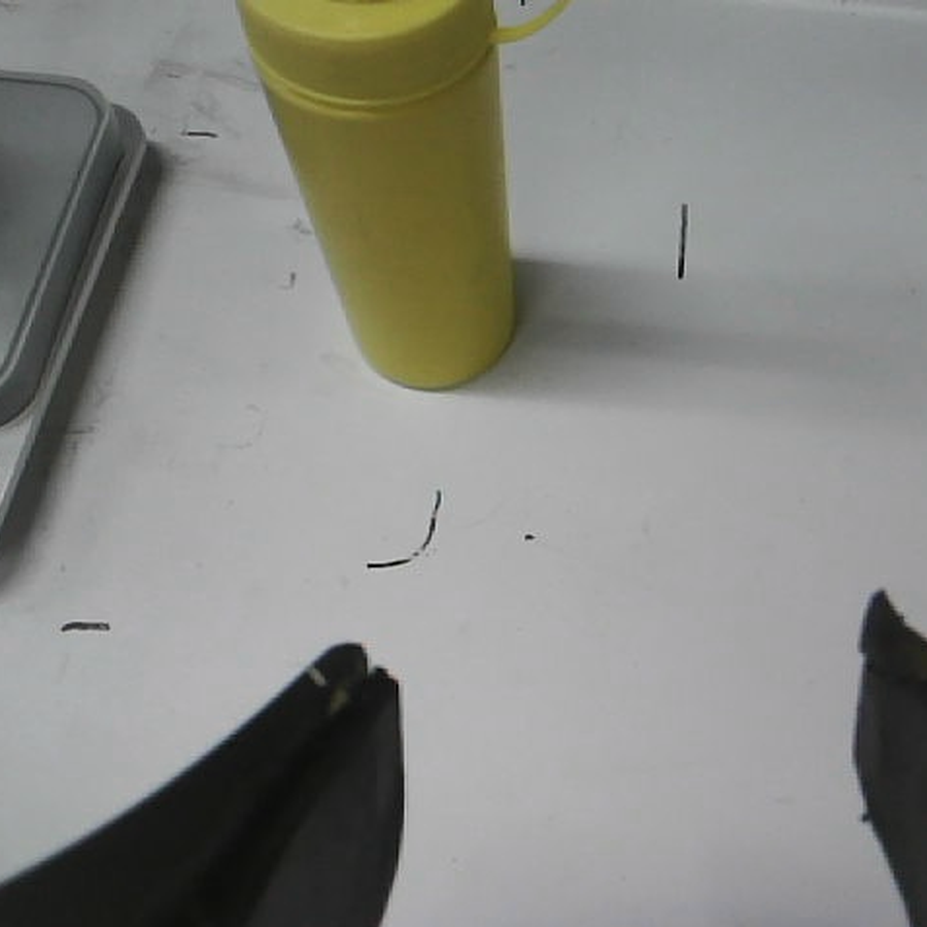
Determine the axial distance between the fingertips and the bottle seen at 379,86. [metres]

0.145 m

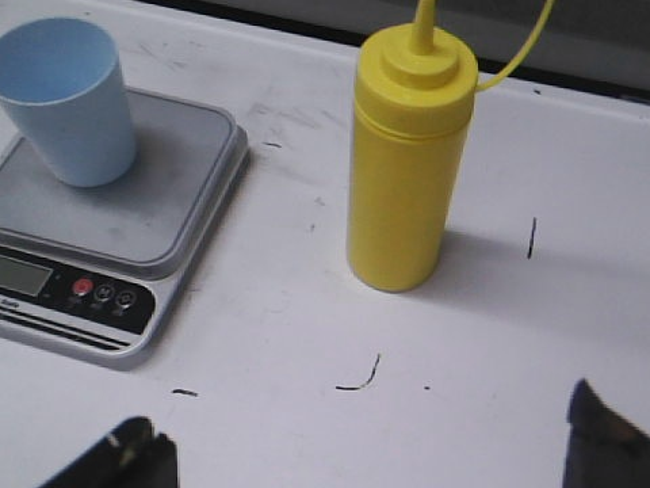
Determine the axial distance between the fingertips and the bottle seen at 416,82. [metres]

0.228 m

